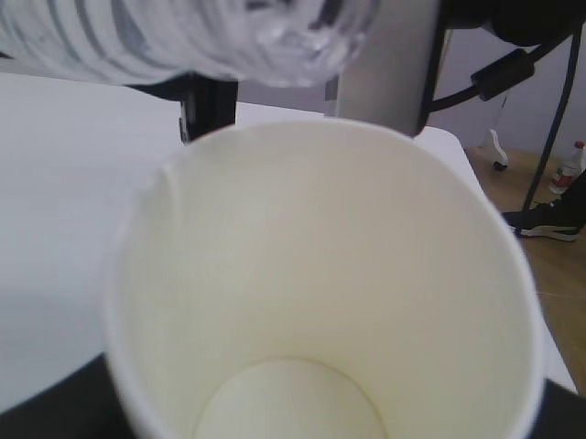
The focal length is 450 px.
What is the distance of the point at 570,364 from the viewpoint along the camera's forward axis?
1.311m

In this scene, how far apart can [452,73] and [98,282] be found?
195.0 cm

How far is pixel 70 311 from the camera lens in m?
0.270

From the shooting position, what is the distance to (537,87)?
217.1 cm

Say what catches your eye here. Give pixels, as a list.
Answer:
- cup [320, 284]

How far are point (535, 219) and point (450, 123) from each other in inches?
27.14

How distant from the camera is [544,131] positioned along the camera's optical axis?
2.291 m

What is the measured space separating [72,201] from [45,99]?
212 millimetres

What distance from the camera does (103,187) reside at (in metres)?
0.378

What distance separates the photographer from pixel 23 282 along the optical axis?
285 millimetres

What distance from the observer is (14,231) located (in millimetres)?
323

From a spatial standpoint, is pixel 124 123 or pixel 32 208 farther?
pixel 124 123

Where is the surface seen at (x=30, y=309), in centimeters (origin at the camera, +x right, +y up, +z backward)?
(-15.5, -6.2, -26.9)

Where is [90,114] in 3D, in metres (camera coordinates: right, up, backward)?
(-0.217, 0.096, -0.485)

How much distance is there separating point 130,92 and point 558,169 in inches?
87.69

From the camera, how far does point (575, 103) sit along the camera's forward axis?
2.162 m

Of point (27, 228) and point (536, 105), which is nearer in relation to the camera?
point (27, 228)
